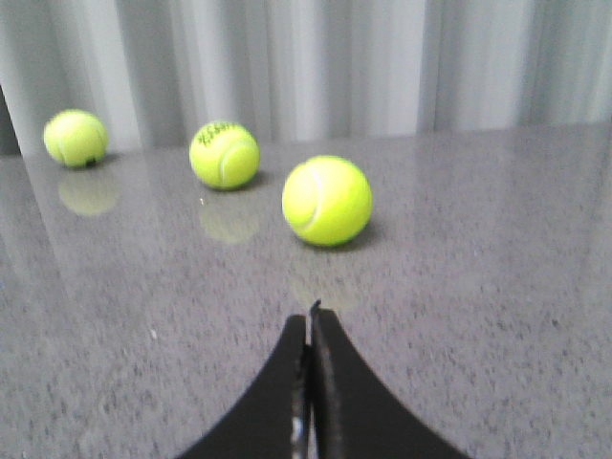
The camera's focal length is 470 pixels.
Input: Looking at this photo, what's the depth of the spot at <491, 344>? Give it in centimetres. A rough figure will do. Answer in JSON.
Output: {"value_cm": 25}
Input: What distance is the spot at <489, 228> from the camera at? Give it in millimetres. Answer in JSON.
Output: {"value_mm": 376}
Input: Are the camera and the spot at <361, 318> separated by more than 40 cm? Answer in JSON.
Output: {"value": false}
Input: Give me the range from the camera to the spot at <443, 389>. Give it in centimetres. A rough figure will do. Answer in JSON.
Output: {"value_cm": 22}
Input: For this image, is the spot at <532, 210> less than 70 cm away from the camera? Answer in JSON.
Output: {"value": true}
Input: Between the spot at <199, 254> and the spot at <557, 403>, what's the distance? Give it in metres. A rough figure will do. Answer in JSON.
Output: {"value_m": 0.24}
